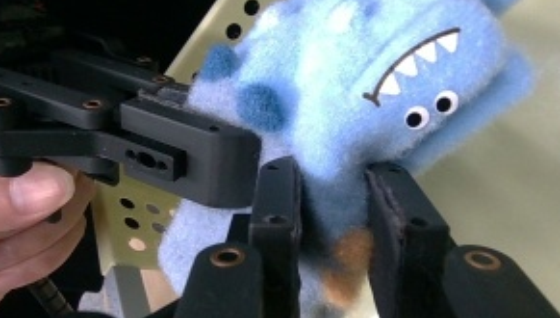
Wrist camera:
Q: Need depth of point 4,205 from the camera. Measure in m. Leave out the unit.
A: 0.132
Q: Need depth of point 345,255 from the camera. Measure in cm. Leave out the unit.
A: 9.1
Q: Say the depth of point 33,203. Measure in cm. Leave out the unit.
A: 13.1
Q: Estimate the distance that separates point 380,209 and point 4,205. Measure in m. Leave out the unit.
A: 0.118
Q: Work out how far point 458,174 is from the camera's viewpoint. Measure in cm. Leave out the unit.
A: 18.4
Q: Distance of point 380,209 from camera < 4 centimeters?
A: no
